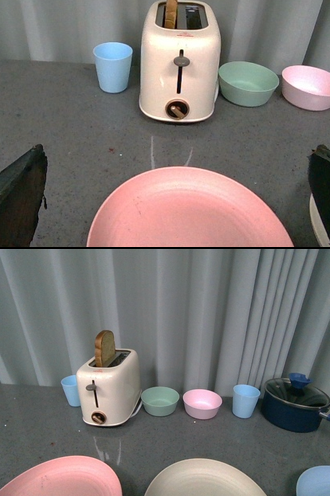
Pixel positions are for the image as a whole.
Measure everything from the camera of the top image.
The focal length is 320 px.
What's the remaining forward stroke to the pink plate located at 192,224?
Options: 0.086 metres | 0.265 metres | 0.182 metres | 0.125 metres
0.182 metres
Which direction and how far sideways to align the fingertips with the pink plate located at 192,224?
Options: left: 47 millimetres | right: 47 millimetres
right: 47 millimetres
